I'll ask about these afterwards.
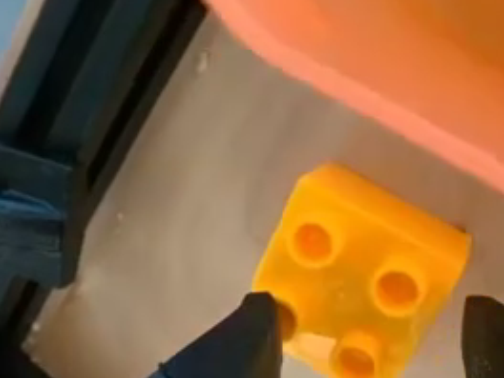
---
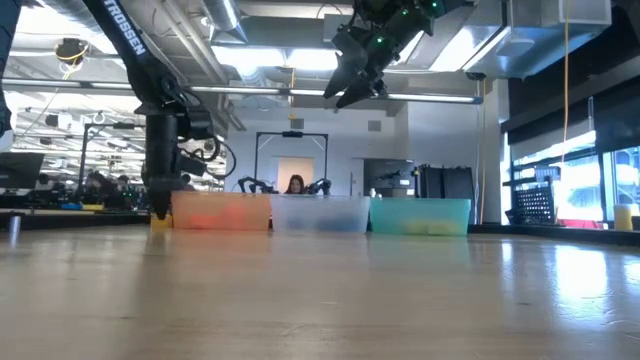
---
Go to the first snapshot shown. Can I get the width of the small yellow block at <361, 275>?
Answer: My estimate is 0.030 m.
